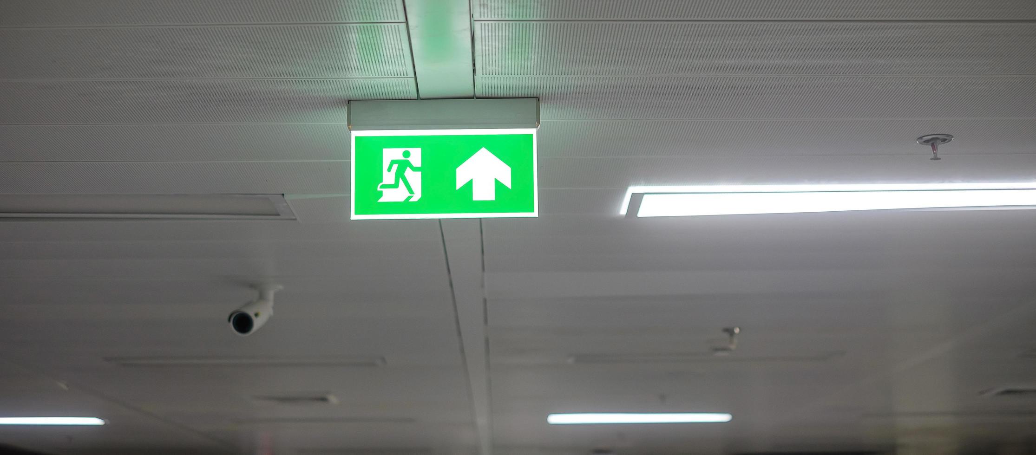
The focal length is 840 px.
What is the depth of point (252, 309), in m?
4.64
